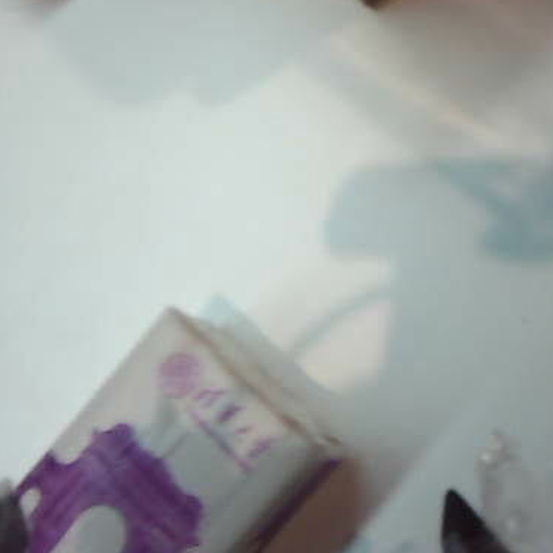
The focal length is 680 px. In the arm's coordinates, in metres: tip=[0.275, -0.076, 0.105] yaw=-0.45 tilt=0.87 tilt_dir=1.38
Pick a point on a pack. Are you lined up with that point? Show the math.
Pack: pixel (180, 476)
Spot straight below the gripper: (349, 500)
Gap right in the picture ~ -0.029 m
Gap up in the picture ~ 0.005 m
Picture right, in the arm's axes = (cos(yaw), sin(yaw)) = (cos(-0.45), sin(-0.45)) = (0.900, -0.435)
Picture up, in the arm's axes = (-sin(yaw), cos(yaw)) = (0.435, 0.900)
Move = gap right * picture right + gap up * picture up = -0.029 * (0.900, -0.435) + 0.005 * (0.435, 0.900) = (-0.024, 0.017) m
Goal = tip + move = (0.275, -0.076) + (-0.024, 0.017) = (0.251, -0.059) m
Distance to move = sqrt((-0.024)**2 + 0.017**2) = 0.029 m
Lined up (within 0.02 m)? 0.029 >= 0.02, so no
